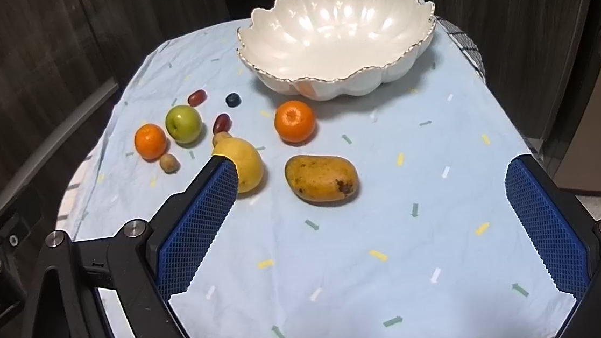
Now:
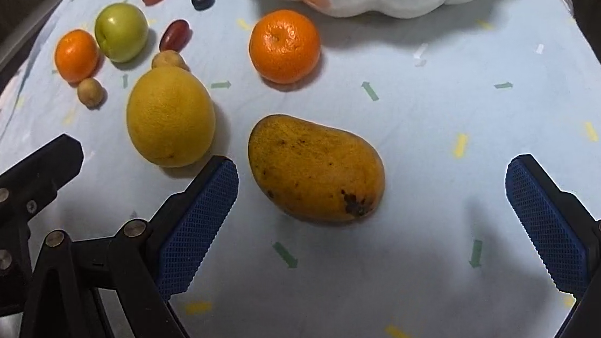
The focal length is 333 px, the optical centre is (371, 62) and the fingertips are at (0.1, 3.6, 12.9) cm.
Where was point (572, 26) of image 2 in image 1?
[475, 78]
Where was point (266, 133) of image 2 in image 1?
[294, 163]
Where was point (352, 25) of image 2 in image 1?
[332, 105]
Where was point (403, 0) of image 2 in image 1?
[357, 85]
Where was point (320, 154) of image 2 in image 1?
[322, 166]
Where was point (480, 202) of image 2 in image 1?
[415, 185]
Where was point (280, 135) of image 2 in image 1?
[302, 162]
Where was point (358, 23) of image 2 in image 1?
[335, 103]
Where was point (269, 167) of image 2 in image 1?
[298, 177]
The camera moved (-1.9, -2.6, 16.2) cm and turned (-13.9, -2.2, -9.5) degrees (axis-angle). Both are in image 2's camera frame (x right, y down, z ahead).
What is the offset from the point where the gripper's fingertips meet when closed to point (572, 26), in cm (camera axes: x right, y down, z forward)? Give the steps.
Match in image 1: (475, 78)
Lens distortion: too large to triangulate
Depth by eye ≈ 24.9 cm
Right of the camera ≈ 17.3 cm
Down from the camera ≈ -3.1 cm
From the fingertips = (right, down, depth) - fingertips = (17.3, -3.1, 24.9) - (0.1, 3.6, 12.9) = (17.2, -6.7, 12.0) cm
Between the fingers? no
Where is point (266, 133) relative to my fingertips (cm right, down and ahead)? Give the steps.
Match in image 1: (294, 163)
Lens distortion: too large to triangulate
Depth by eye ≈ 15.8 cm
Right of the camera ≈ -5.3 cm
Down from the camera ≈ 3.6 cm
From the fingertips = (right, down, depth) - fingertips = (-5.3, 3.6, 15.8) - (0.1, 3.6, 12.9) = (-5.4, 0.0, 2.9) cm
Between the fingers? no
